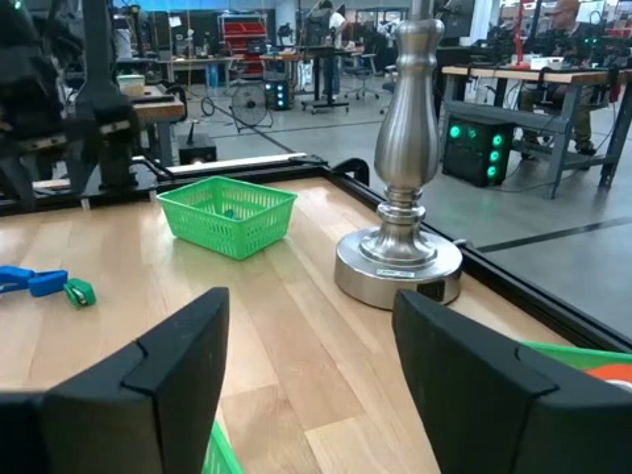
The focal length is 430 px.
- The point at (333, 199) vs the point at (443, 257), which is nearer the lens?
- the point at (443, 257)
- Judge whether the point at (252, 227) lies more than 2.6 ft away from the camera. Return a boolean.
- false
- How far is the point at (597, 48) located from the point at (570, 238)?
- approx. 4.2 ft
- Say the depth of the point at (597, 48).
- approx. 9.2 ft
